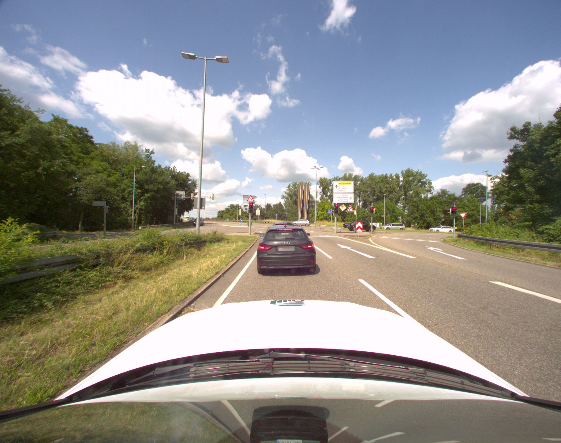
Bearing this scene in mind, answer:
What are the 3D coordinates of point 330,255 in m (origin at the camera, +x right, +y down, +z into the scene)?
(2.02, 1.51, 9.13)

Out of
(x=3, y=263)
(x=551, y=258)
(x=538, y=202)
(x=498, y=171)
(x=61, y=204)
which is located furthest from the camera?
(x=498, y=171)

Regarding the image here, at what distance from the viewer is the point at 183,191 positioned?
43.5 meters

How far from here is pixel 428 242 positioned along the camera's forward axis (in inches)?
623

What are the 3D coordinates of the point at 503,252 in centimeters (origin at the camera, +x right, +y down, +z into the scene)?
(1068, 154, 1024)

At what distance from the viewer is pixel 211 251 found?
29.5 feet

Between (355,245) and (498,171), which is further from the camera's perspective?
(498,171)

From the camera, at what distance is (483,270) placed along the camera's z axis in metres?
6.50

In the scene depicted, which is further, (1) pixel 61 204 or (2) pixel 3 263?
(1) pixel 61 204

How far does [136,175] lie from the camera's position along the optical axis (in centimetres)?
2922

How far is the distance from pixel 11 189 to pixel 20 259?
2130 centimetres

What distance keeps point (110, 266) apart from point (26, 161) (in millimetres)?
17764

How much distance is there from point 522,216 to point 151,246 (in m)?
29.1

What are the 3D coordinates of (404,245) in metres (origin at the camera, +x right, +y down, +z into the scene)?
(7.42, 1.52, 12.96)

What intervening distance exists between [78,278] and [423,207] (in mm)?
87658

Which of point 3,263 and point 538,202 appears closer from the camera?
point 3,263

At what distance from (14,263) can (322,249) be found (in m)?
9.77

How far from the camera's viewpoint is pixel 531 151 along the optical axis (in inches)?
806

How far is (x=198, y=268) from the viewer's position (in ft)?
19.6

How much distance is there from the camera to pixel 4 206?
1364 centimetres

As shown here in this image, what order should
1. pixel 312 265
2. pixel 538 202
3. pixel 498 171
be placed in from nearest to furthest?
pixel 312 265
pixel 538 202
pixel 498 171

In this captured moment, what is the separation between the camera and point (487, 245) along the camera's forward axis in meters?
12.9

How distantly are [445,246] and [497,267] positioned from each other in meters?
6.84
